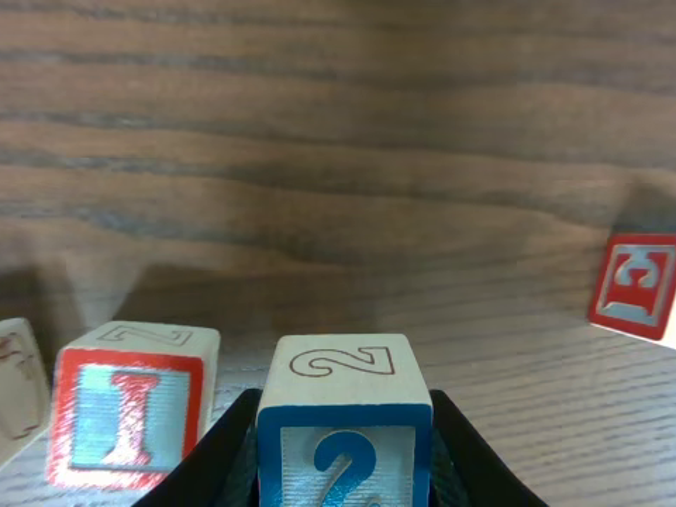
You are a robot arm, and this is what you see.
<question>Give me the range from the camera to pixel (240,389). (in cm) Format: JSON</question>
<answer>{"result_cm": 13.0}</answer>
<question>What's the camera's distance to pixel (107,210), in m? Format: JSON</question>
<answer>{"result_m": 0.122}</answer>
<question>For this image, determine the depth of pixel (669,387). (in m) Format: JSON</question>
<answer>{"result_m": 0.152}</answer>
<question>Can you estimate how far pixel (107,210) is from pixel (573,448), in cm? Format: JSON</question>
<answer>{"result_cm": 16.0}</answer>
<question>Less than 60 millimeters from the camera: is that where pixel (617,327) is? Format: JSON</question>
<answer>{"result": false}</answer>
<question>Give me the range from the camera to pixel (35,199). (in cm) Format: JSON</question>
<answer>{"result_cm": 11.9}</answer>
